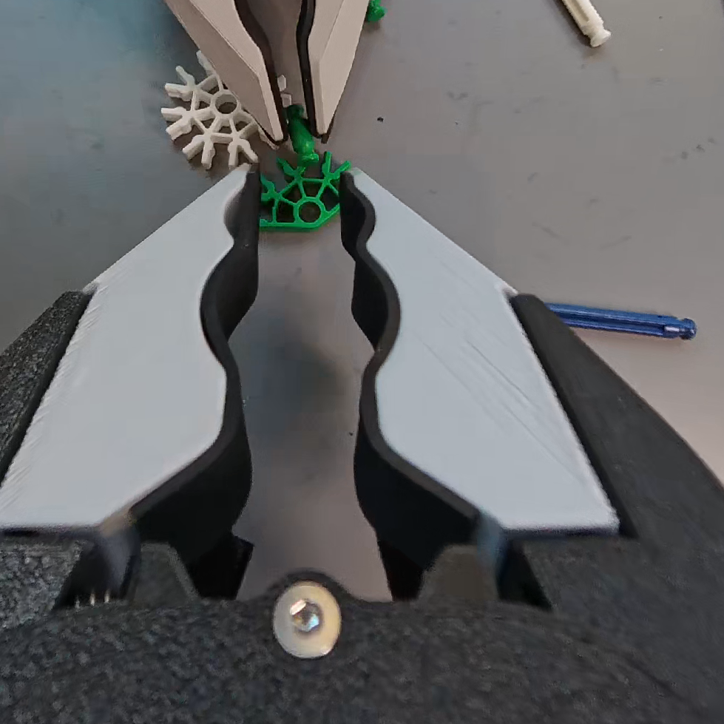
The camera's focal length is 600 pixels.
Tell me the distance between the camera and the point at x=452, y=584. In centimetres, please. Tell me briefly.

Somewhere near 6.5 centimetres.

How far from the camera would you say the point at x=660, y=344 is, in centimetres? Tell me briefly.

Depth: 17.8 centimetres.

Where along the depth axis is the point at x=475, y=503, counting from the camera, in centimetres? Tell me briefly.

Maybe 7.2 centimetres.

